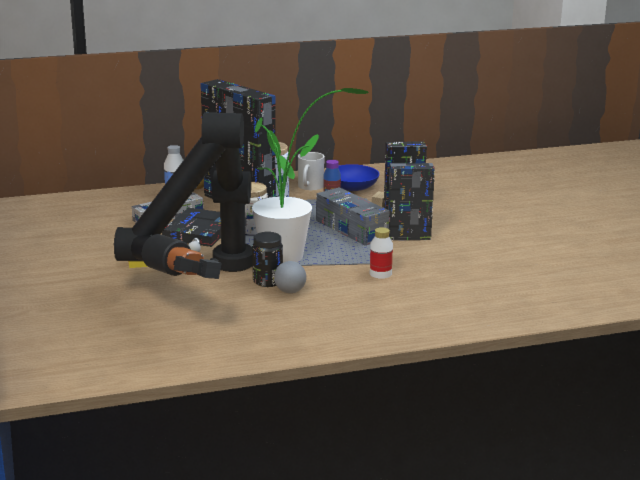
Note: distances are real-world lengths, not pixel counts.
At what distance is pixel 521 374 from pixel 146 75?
1366 mm

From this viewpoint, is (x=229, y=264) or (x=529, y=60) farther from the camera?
(x=529, y=60)

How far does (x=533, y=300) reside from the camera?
7.399ft

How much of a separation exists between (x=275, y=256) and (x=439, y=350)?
41.3 centimetres

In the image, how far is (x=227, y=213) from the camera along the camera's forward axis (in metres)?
2.33

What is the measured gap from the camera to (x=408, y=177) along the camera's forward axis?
2474 millimetres

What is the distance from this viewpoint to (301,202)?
95.29 inches

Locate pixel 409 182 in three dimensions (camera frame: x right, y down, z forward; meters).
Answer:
(0.202, -0.130, 2.479)

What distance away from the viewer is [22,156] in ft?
9.41

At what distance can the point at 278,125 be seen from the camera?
304.4 cm

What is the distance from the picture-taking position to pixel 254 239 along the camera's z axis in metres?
2.27

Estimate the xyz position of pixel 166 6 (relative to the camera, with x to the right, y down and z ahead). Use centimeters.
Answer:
(-71.2, -108.3, 510.0)

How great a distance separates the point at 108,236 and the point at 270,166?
0.41 meters

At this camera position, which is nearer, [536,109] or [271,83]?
[271,83]

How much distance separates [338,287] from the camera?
7.554 ft

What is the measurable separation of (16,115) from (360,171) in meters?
0.90

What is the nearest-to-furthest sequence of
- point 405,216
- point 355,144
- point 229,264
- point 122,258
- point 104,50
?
point 122,258 < point 229,264 < point 405,216 < point 355,144 < point 104,50
